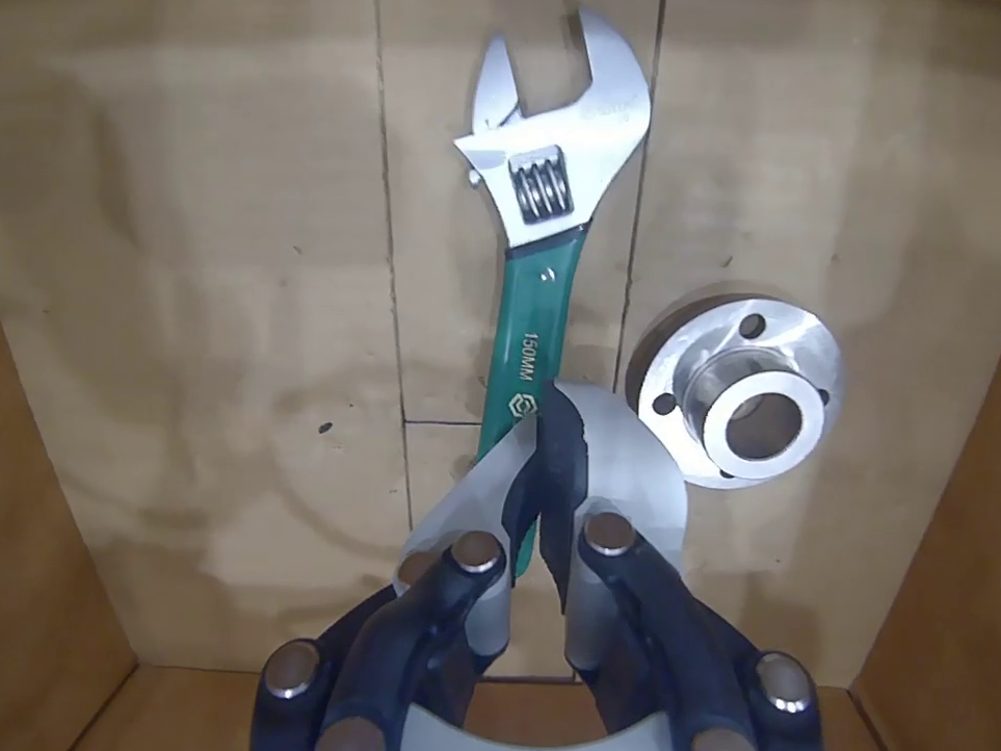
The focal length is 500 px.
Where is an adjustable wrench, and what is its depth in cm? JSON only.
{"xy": [553, 199], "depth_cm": 12.1}
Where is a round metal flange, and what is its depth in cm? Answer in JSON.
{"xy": [740, 391], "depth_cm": 12.3}
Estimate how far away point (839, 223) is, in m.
0.126
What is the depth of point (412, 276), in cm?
13.0
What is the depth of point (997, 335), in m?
0.139
